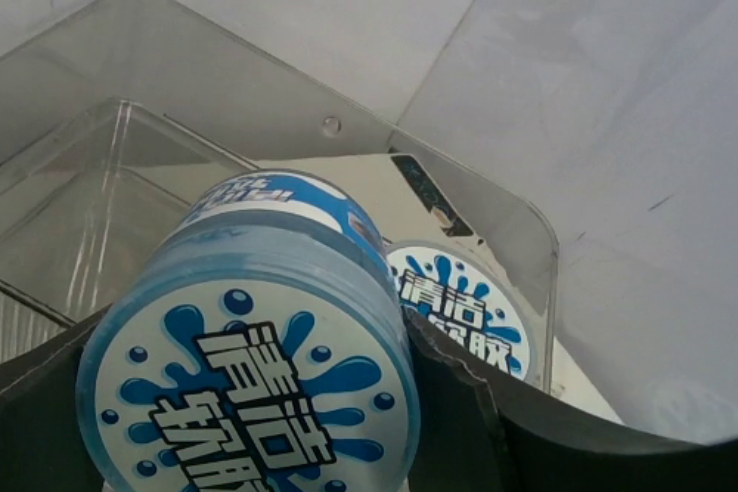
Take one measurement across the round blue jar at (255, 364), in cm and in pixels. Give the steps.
Real size: about 6.6 cm
Endpoints: (143, 272), (400, 483)
Apparent size = sqrt((400 - 143)^2 + (483 - 272)^2) = 333 px
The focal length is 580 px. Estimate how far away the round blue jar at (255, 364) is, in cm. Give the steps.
Distance = focal length * real size / apparent size = 580 * 6.6 / 333 = 11.5 cm
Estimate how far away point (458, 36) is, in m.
0.516
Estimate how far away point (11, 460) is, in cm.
8.6
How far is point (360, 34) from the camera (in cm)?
46.7
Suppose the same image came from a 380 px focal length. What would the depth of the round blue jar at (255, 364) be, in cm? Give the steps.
Distance = focal length * real size / apparent size = 380 * 6.6 / 333 = 7.5 cm
